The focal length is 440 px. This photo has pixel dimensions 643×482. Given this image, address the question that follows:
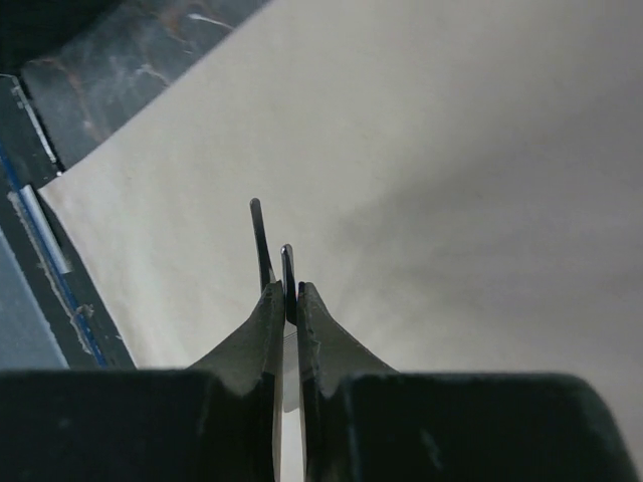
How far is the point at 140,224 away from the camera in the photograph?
0.799 feet

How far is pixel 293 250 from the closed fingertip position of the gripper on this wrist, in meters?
0.046

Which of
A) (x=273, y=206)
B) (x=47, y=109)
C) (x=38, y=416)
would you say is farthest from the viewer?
(x=47, y=109)

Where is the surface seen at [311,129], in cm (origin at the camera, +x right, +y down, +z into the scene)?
(-0.4, -4.4, 17.0)

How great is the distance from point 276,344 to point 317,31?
0.388ft

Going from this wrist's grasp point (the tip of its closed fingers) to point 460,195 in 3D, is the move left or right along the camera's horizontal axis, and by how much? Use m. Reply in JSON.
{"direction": "right", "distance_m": 0.057}

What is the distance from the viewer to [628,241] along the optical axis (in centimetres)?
13.0

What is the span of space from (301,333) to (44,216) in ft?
0.934

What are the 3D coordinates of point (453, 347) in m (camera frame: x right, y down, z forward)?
(0.050, 0.041, 0.168)

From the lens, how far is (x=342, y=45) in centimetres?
15.4

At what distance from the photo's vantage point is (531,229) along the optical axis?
0.141 m

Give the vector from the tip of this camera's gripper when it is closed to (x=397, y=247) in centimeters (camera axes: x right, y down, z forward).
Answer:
(3.9, -1.5, 1.8)

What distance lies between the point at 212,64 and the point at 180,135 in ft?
0.129

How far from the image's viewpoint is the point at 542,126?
13.1 centimetres

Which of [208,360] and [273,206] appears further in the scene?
[273,206]

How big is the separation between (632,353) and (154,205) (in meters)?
0.216

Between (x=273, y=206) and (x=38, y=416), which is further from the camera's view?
(x=273, y=206)

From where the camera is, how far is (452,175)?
0.488ft

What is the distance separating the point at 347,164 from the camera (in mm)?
167

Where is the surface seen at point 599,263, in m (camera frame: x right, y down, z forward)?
(0.083, 0.007, 0.135)

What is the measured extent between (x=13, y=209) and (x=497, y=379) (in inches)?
14.88

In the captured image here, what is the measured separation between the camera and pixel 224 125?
19.2cm

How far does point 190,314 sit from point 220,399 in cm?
22.3

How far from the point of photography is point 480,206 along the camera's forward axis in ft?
0.483

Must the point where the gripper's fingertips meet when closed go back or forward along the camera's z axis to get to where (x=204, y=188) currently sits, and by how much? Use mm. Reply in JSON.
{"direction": "forward", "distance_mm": 60}

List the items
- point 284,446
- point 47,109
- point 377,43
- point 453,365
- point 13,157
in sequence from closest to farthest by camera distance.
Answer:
1. point 284,446
2. point 377,43
3. point 453,365
4. point 47,109
5. point 13,157

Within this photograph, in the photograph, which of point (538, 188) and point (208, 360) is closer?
point (208, 360)
